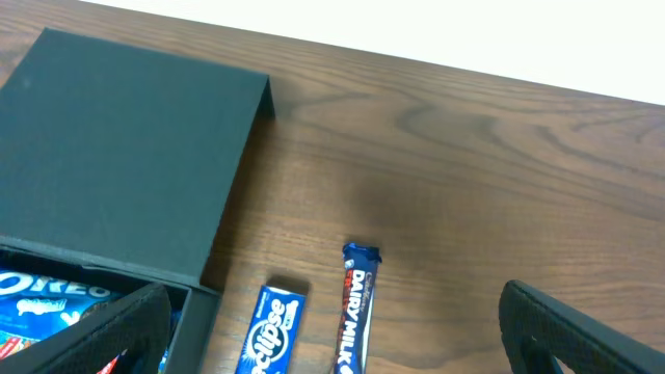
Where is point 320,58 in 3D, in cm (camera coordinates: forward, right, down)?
(40.6, -1.1, -15.3)

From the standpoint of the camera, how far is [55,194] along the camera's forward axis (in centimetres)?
23.6

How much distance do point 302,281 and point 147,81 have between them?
0.218 m

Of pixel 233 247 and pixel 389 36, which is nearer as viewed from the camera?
pixel 233 247

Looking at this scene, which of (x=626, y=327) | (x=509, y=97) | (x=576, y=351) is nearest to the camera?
(x=576, y=351)

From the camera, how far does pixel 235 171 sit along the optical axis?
0.256m

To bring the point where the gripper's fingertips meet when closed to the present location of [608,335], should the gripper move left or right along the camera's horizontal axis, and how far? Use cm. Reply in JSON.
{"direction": "right", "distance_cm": 5.3}

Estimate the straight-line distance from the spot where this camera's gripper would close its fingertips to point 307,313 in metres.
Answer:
0.220

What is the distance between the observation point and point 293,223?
1.076ft

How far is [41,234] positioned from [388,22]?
0.384 metres

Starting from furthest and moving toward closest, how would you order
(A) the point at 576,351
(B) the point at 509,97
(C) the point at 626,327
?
(B) the point at 509,97
(C) the point at 626,327
(A) the point at 576,351

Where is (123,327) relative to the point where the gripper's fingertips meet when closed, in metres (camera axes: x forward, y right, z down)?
(-0.018, -0.047, -0.002)

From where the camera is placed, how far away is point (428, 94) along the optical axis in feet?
1.312

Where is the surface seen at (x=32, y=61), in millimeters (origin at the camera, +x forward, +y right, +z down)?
(277, -246, -102)

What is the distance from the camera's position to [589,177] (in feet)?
1.233

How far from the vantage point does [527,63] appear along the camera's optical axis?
41.1 cm

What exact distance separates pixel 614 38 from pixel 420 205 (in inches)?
11.43

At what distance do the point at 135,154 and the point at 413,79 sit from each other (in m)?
0.309

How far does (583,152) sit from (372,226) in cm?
27.0

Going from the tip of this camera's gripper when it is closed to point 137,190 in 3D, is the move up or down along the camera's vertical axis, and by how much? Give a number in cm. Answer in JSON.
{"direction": "up", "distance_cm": 3.1}

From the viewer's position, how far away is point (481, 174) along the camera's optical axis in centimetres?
36.6

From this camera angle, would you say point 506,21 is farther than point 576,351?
Yes

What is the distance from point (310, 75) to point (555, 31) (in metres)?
0.280

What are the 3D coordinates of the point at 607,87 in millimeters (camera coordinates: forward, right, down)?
(425, 354, -124)

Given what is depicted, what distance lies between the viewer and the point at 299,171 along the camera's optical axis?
349mm

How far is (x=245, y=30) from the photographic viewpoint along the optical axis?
0.412m

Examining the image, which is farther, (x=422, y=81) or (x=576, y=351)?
(x=422, y=81)
